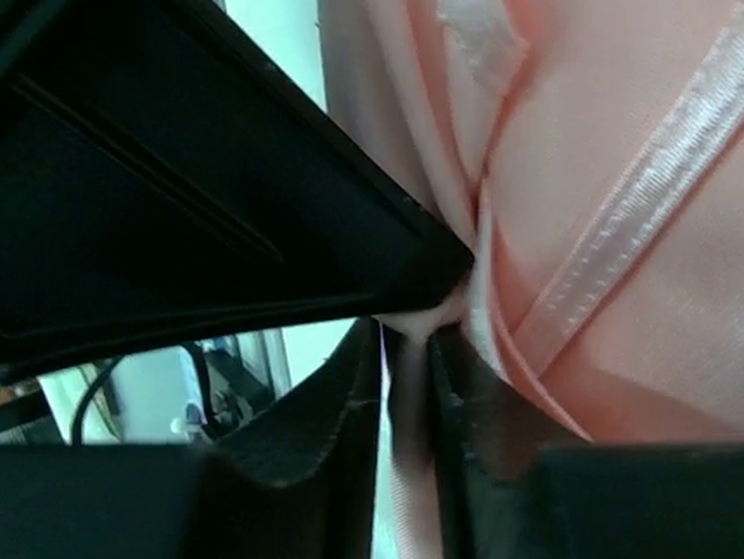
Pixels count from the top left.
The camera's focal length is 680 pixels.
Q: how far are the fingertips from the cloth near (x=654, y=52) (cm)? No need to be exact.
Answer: 8
